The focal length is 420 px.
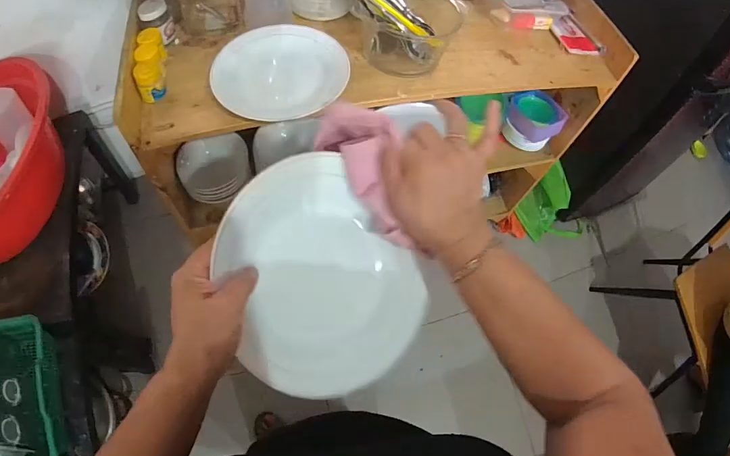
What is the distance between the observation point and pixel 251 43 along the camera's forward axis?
0.62 meters

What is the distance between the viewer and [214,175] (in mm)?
867

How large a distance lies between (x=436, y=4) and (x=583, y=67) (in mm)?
351

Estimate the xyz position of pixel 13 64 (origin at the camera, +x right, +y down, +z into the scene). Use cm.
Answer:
(-89.1, -41.0, 70.9)

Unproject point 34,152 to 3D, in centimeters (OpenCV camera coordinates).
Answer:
(-68.4, -15.3, 64.9)

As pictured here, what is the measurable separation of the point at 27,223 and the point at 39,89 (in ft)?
0.99

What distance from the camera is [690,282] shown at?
99.0 centimetres

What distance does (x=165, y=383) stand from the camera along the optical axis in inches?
10.62

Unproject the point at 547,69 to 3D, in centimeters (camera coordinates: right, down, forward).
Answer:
(37.7, -32.5, 75.3)

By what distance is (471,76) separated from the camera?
72.5 cm

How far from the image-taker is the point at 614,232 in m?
1.56

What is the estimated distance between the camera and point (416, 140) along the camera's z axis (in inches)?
14.65

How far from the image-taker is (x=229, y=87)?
2.019 ft

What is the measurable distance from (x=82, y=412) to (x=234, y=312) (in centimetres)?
68.3

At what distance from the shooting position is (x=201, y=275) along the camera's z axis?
307mm

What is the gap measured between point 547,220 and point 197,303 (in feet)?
4.93
